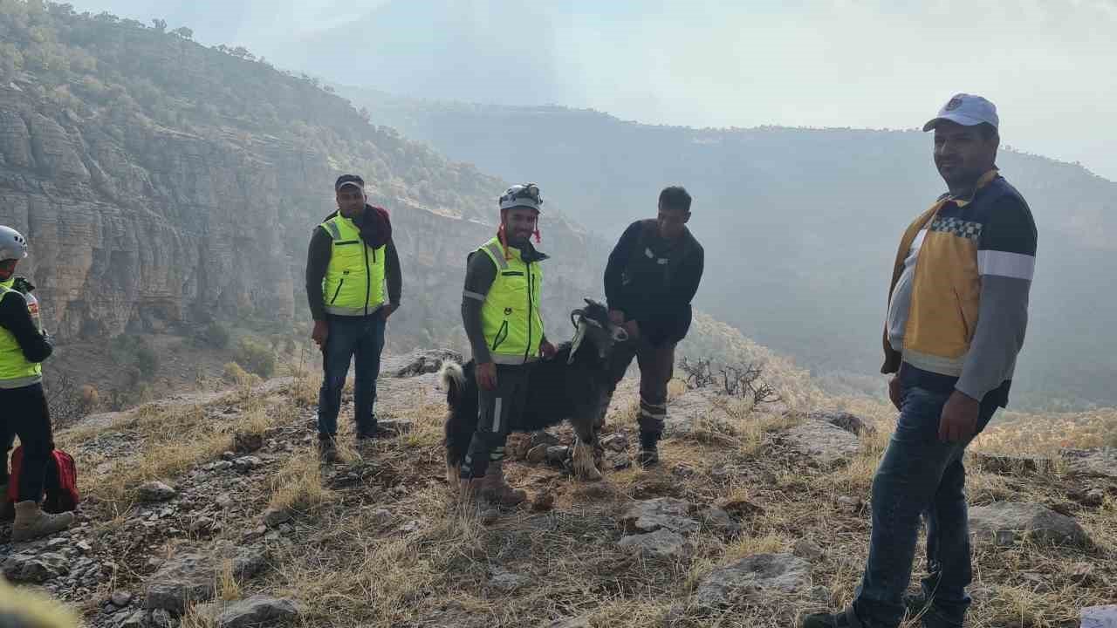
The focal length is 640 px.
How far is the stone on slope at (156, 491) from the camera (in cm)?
451.6
